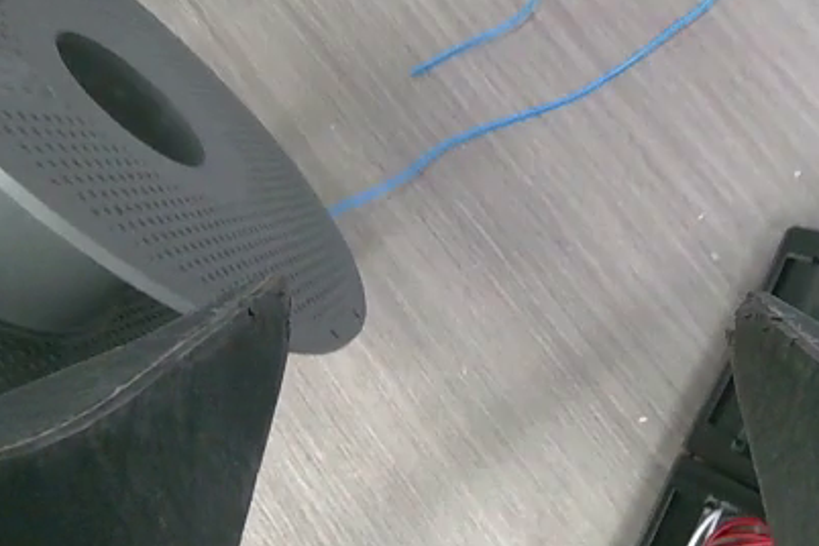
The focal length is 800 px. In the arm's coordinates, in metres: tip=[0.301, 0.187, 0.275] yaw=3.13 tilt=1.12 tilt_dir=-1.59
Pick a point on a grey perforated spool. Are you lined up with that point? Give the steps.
Grey perforated spool: at (62, 96)
Spot straight below the gripper: (500, 368)
Gap right in the image ≈ -0.108 m
Gap up in the image ≈ 0.053 m
Image right, in the arm's axes = (cos(yaw), sin(yaw)) = (cos(3.13), sin(3.13)) = (-1.000, 0.012)
Image up, in the arm's axes = (-sin(yaw), cos(yaw)) = (-0.012, -1.000)
Move = gap right × image right + gap up × image up = -0.108 × (-1.000, 0.012) + 0.053 × (-0.012, -1.000) = (0.107, -0.054) m
Target = tip + move = (0.301, 0.187) + (0.107, -0.054) = (0.408, 0.133) m
Length of the move = √(0.107² + (-0.054)²) = 0.120 m
Lined up (within 0.02 m)? 0.120 ≥ 0.02, so no
